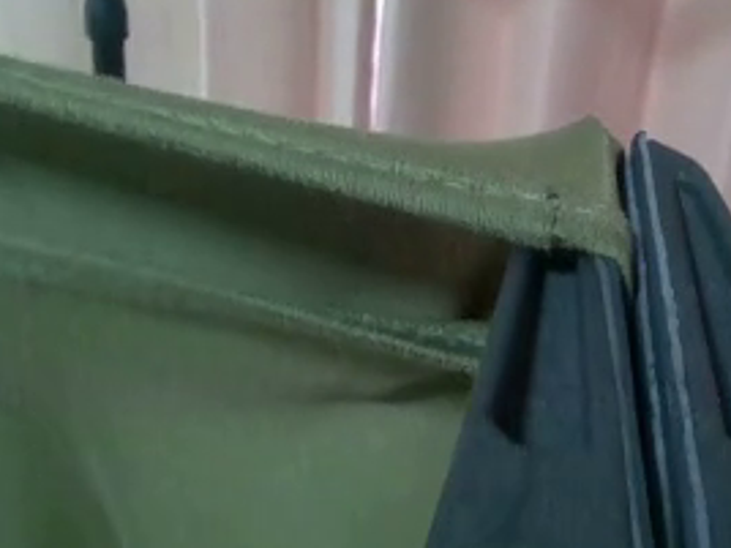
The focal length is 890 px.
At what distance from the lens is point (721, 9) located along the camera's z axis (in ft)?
2.31

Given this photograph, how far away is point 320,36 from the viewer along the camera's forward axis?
3.001 ft

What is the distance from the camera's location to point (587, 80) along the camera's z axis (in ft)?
2.54

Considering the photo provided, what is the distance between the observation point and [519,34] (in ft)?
2.64

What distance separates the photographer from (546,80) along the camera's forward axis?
792 millimetres

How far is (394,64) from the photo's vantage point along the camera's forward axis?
2.789 feet

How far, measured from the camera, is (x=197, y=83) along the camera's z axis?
979mm

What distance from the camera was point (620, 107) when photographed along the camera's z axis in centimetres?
79.6
